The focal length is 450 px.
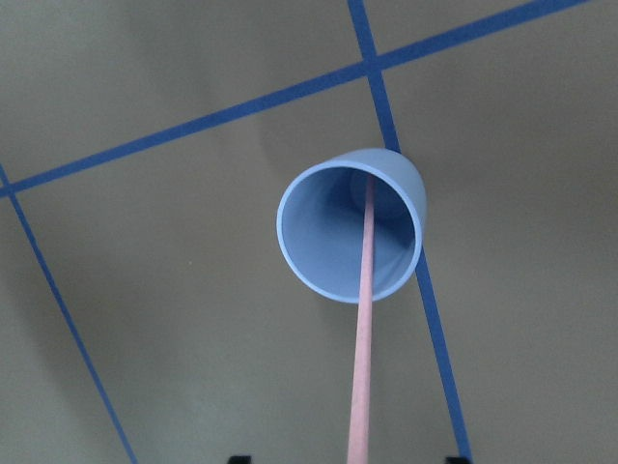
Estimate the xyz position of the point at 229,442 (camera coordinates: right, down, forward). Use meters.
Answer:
(-0.087, 0.227, 0.479)

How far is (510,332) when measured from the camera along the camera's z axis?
1.091 ft

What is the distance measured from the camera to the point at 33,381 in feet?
1.875

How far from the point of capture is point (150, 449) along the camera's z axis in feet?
1.745

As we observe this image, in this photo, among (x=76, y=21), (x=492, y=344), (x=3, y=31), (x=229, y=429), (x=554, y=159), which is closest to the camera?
(x=554, y=159)

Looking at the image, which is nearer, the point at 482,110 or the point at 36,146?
the point at 482,110

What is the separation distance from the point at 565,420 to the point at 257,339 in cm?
26.1

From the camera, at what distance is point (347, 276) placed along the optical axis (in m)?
0.274

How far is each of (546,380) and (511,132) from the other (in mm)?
188

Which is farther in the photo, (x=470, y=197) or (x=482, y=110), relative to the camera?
(x=470, y=197)

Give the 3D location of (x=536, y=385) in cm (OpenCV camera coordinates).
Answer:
(17.2, 11.8, 33.9)

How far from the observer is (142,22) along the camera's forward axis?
0.354m

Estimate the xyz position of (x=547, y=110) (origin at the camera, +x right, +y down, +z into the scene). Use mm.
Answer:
(148, -75, 278)

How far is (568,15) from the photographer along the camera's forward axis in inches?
10.19

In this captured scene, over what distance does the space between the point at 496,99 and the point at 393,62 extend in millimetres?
71

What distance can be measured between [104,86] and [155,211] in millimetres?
115

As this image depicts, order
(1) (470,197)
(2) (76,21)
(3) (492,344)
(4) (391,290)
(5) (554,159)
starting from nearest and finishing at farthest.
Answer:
(4) (391,290) < (5) (554,159) < (1) (470,197) < (3) (492,344) < (2) (76,21)

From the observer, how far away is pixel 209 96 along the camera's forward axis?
0.355 m

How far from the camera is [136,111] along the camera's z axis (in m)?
0.383

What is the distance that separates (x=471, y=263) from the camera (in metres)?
0.326

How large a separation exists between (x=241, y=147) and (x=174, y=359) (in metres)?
0.244

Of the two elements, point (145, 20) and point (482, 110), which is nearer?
point (482, 110)

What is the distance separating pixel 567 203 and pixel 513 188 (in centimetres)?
3.5
